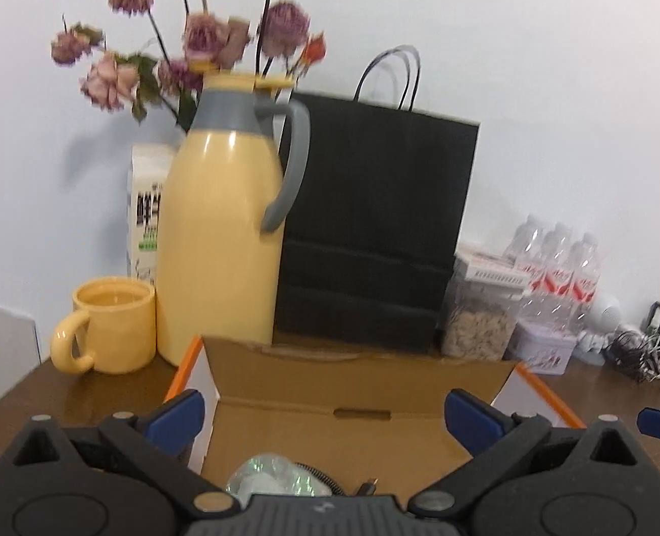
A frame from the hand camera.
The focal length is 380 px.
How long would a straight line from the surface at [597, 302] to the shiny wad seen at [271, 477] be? 648mm
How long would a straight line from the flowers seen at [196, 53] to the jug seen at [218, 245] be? 216mm
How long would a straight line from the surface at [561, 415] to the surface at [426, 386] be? 139mm
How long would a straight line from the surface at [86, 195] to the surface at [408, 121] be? 575mm
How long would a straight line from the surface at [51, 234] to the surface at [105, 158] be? 208mm
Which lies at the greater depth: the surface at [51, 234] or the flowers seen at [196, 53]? The surface at [51, 234]
